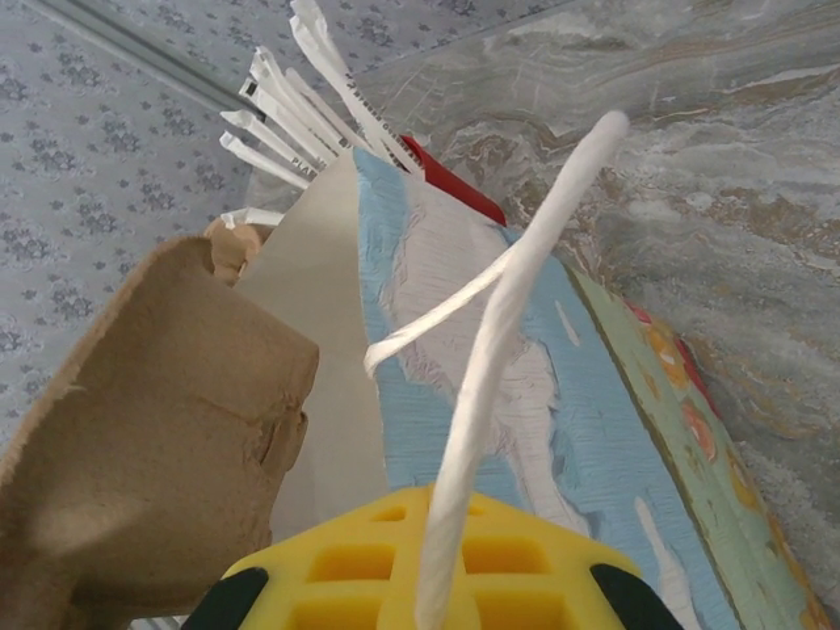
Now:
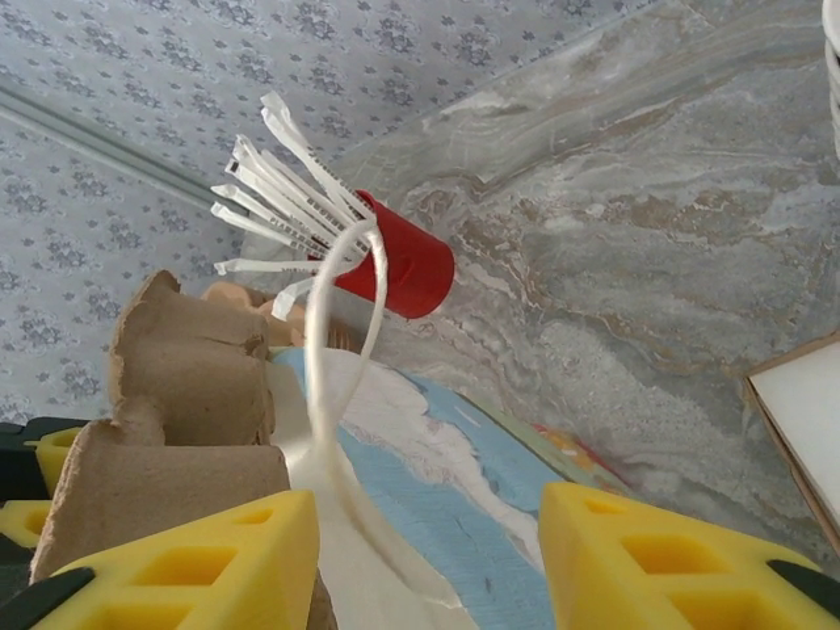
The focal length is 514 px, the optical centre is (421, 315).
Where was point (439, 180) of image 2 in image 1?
[497, 122]
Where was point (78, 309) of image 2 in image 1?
[67, 220]
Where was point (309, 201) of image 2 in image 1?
[341, 142]
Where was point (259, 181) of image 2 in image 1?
[281, 110]
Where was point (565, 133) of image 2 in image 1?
[673, 88]
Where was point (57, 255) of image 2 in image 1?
[41, 155]
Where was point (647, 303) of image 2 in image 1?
[751, 337]
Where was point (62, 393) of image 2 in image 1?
[51, 313]
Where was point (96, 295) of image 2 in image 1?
[88, 205]
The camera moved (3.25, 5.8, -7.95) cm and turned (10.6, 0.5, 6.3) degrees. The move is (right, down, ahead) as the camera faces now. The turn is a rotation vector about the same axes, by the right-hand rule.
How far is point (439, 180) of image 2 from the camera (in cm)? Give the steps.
Match in image 1: (497, 122)
Lens distortion: small
Corrected for the turn = (497, 122) rotated by (-10.6, -0.5, -6.3) degrees = (473, 218)
Disparity in y = 218 - 180 = 38 px
Pixels from centre = 218 - 315 = -97 px
Depth = (focal length * move down - pixels from centre * move ahead) / disparity = (514 * 5.8 - (-97) * (-7.95)) / 38 = (2981.2 - 771.15) / 38 = 2210.05 / 38 = 58.2 cm
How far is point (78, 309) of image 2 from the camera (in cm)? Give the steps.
Match in image 1: (67, 220)
Lens distortion: small
Corrected for the turn = (67, 220) rotated by (-10.6, -0.5, -6.3) degrees = (61, 355)
Disparity in y = 355 - 309 = 46 px
Pixels from centre = 355 - 315 = 40 px
Depth = (focal length * move down - pixels from centre * move ahead) / disparity = (514 * 5.8 - 40 * (-7.95)) / 46 = (2981.2 - (-318)) / 46 = 3299.2 / 46 = 71.7 cm
